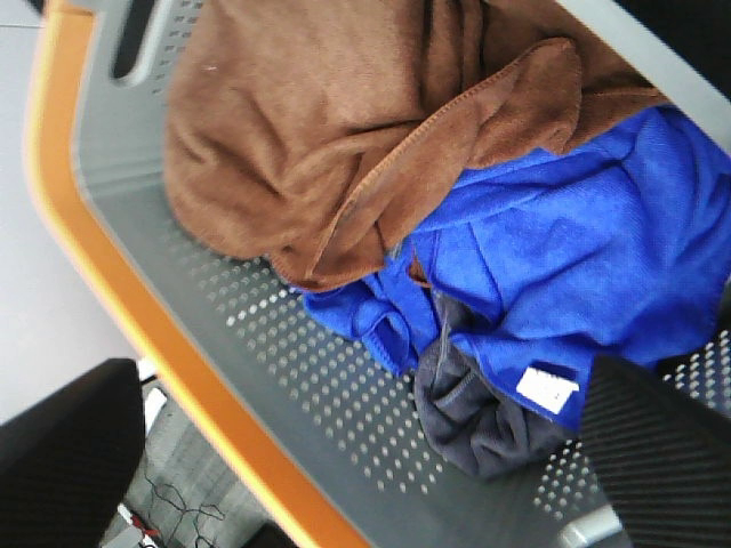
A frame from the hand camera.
Q: Would you say the blue cloth at (594, 252) lies more than 0.59 m from where the camera is?
A: No.
Q: What is the direct line distance between the basket at (173, 297) and the blue cloth at (594, 252) (m)?
A: They're about 0.250 m apart.
Q: If you measured straight from the spot at pixel (171, 81) to the towel at (321, 150) with a ruler, what would you get (m)?
A: Roughly 0.112 m.
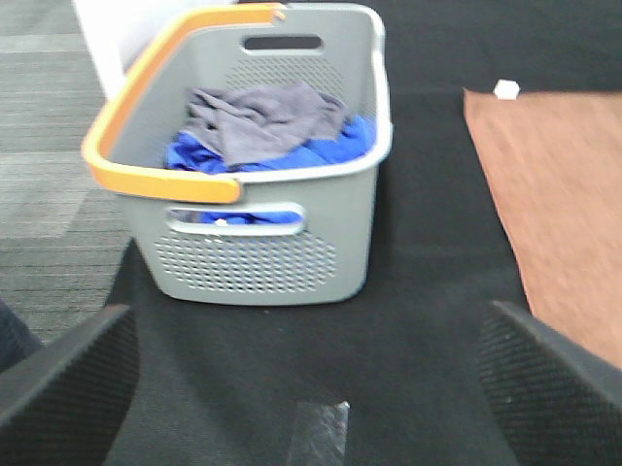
Q: Would you say the orange handle at (118, 109) lies more than 0.24 m from where the camera is?
A: Yes.
Q: What is the direct line distance between the orange handle at (118, 109) and the grey cloth at (261, 116) (m)?
A: They're about 0.252 m apart.
Q: If you measured straight from the spot at pixel (435, 262) to the spot at pixel (357, 247) with a ruler, what would you get (m)?
A: Roughly 0.136 m.
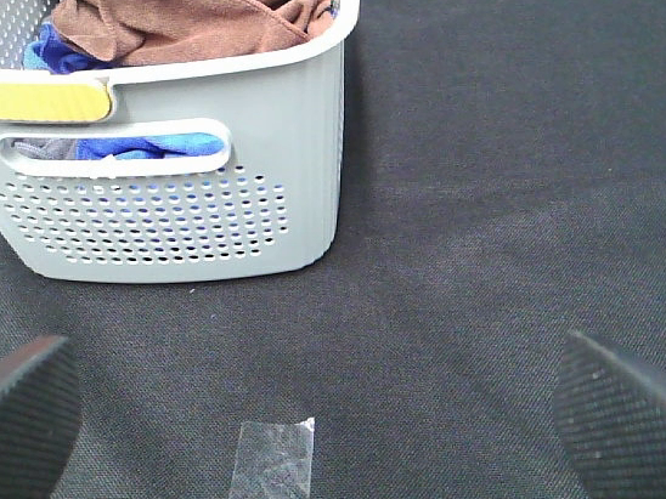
Q: Would you say the spot at pixel (619, 408) lies more than 0.2 m from where the camera is?
A: No.
Q: What is the direct line distance between the towel at (176, 5) and the tape strip at (274, 478) (m)?
A: They're about 0.345 m apart.
Q: If you measured straight from the basket at (176, 215) to the spot at pixel (416, 381) with a ruler, what would you get (m)?
A: Roughly 0.181 m.
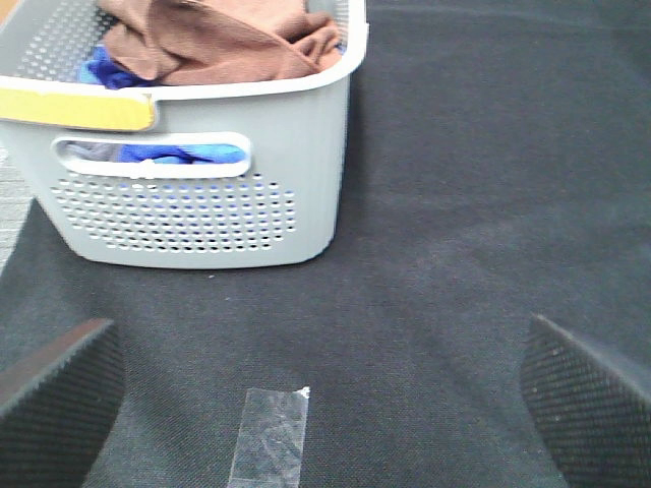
Q: Would you say the towel at (219, 41) lies more than 1 m from where the camera is?
A: No.
Q: What is the direct line distance between the grey basket at (204, 204) and the spot at pixel (259, 187) (m)?
A: They're about 0.043 m apart.
Q: If you measured straight from the towel at (219, 41) to the spot at pixel (90, 198) with a ruler, what would you get (m)?
A: Roughly 0.197 m.
